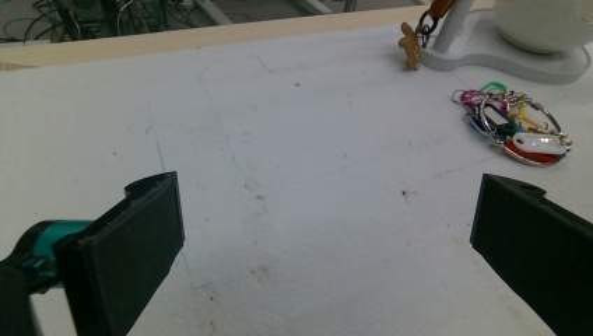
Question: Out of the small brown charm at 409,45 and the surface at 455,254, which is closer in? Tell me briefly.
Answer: Pretty sure it's the surface at 455,254.

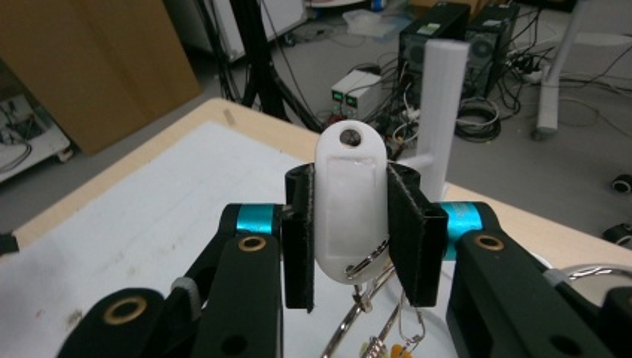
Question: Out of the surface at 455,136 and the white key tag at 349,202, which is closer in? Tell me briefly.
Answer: Pretty sure it's the white key tag at 349,202.

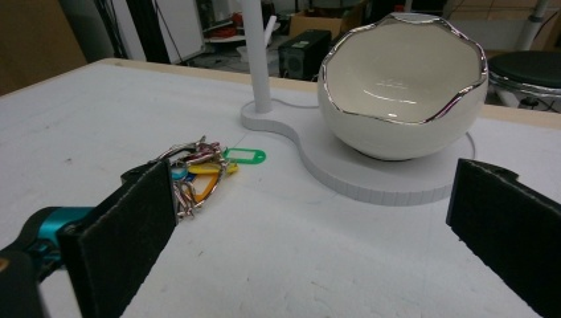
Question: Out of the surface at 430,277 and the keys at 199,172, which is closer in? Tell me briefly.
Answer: Pretty sure it's the surface at 430,277.

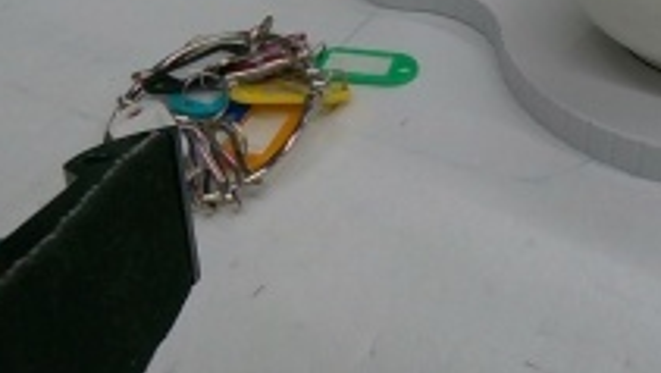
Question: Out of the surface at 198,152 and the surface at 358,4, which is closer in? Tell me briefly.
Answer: Pretty sure it's the surface at 198,152.

